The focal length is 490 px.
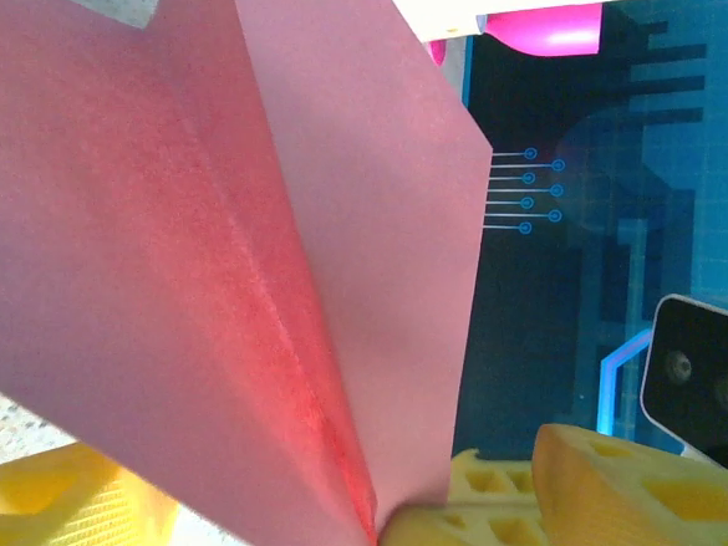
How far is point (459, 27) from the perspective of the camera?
45.8cm

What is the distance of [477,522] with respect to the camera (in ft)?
0.383

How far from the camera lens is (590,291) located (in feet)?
2.192

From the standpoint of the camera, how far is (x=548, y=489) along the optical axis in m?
0.089

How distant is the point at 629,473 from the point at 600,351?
650 mm

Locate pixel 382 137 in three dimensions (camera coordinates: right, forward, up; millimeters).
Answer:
(4, 99, 28)

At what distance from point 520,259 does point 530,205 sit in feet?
0.262

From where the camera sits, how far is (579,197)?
2.258ft

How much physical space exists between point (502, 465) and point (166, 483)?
10.2 centimetres

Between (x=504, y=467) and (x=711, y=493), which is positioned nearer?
(x=711, y=493)

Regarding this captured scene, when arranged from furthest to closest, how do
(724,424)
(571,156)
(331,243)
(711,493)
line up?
(571,156) > (724,424) > (331,243) > (711,493)

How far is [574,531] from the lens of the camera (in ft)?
0.259

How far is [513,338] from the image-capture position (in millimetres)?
701

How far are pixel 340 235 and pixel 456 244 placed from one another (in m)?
0.027

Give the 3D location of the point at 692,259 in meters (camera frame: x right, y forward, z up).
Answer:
(0.419, 0.624, 0.017)

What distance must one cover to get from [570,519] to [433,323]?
45 mm

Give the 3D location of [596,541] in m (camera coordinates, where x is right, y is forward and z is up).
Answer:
(0.034, 0.072, -0.040)

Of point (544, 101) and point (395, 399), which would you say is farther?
point (544, 101)

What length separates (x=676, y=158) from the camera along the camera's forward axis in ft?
2.116

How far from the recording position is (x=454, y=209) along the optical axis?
0.106 m

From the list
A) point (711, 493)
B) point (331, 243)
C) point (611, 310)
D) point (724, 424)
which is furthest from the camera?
point (611, 310)

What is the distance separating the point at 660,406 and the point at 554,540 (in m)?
0.088
